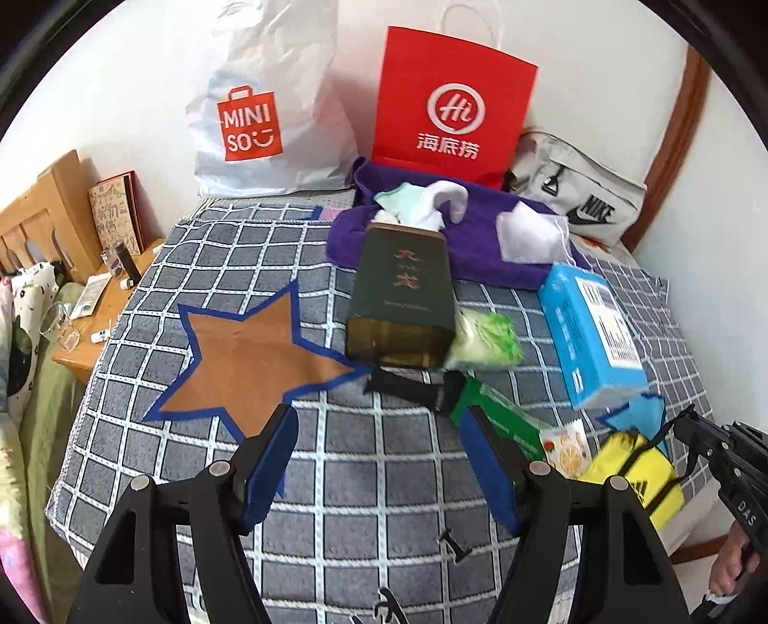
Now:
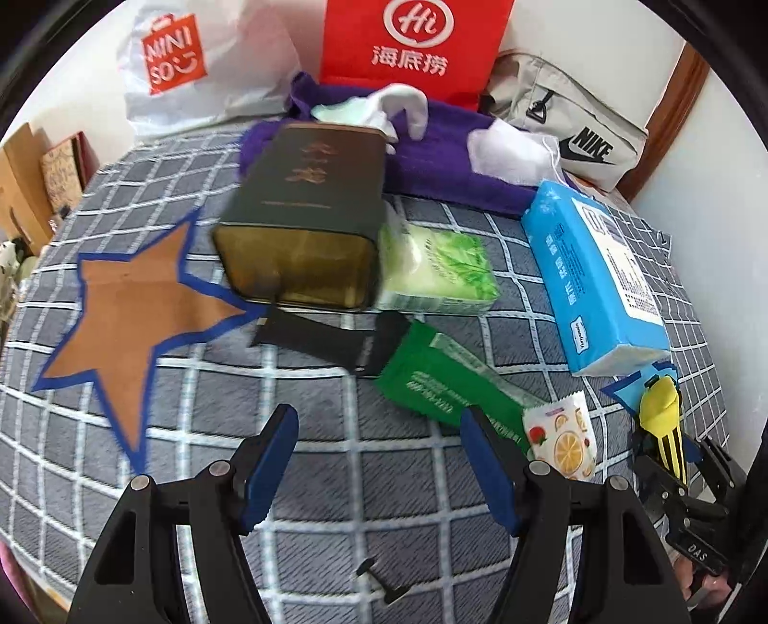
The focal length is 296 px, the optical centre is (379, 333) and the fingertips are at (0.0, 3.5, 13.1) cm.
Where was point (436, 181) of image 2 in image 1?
[478, 270]
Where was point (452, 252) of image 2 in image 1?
[491, 328]
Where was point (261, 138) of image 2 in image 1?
[347, 229]
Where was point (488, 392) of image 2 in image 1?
[517, 421]
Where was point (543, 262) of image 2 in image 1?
[553, 327]
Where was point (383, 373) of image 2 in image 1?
[452, 412]
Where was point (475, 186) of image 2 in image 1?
[505, 272]
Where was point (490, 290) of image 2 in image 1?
[517, 354]
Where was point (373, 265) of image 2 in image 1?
[448, 344]
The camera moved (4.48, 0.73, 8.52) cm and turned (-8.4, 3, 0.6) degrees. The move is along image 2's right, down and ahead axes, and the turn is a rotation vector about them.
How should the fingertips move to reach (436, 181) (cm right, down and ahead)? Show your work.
Same point in image 1: (478, 270)
Lens distortion: too large to triangulate
Estimated depth ≈ 21.3 cm
Right of the camera ≈ 4.6 cm
Down from the camera ≈ -12.3 cm
Offset = (right, down, depth) - fingertips = (4.6, -12.3, 21.3) - (0.0, 3.5, 13.1) = (4.6, -15.8, 8.2) cm
Between the fingers? no
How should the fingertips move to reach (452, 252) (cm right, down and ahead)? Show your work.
Same point in image 1: (491, 328)
Lens distortion: too large to triangulate
Estimated depth ≈ 18.1 cm
Right of the camera ≈ 4.7 cm
Down from the camera ≈ -5.2 cm
Offset = (right, down, depth) - fingertips = (4.7, -5.2, 18.1) - (0.0, 3.5, 13.1) = (4.7, -8.7, 5.0) cm
Between the fingers? no
